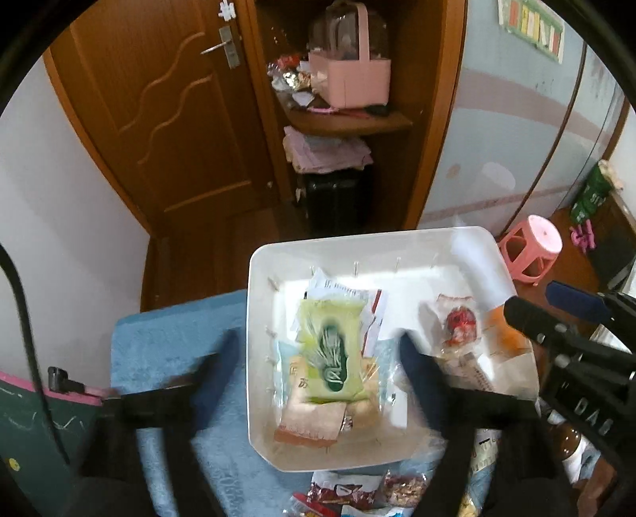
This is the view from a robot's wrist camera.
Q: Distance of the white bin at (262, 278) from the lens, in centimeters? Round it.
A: 30 centimeters or so.
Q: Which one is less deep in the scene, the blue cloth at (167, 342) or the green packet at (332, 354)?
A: The green packet.
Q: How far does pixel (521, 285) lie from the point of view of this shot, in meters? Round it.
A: Depth: 0.97 meters.
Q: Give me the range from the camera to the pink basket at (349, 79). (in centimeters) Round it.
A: Estimated at 47 centimeters.
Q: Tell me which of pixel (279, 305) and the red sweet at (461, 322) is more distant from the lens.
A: Farther: pixel (279, 305)
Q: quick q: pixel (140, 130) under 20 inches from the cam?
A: No.
